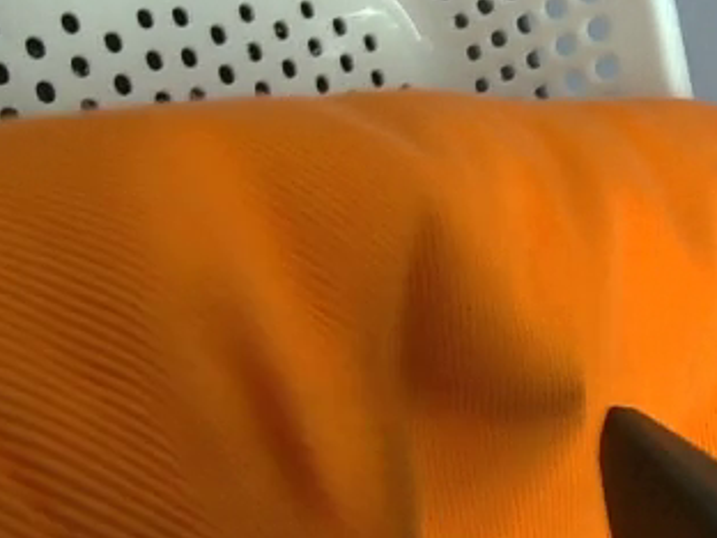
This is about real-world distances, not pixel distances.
The distance of pixel [88, 28] from pixel [669, 56] is about 6.4 inches.
The distance of pixel [272, 329] from pixel [295, 17] is about 7.8 inches.
The distance of pixel [104, 405] from pixel [327, 83] is about 8.4 inches.
Of pixel [104, 405] and pixel [669, 56], the one sitting further away is pixel [669, 56].
